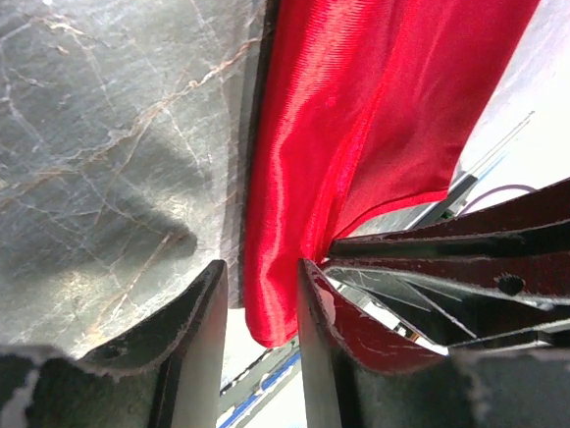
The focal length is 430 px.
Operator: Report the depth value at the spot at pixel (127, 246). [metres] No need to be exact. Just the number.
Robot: 0.12
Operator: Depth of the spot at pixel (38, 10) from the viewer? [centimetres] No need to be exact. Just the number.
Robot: 7
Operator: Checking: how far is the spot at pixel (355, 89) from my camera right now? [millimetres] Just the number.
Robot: 137
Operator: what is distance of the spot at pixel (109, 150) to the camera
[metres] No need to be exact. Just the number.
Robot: 0.09
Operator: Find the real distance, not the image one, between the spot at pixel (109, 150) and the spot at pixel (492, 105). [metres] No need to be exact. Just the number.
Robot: 0.36
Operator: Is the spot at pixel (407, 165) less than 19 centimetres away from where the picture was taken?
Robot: No.
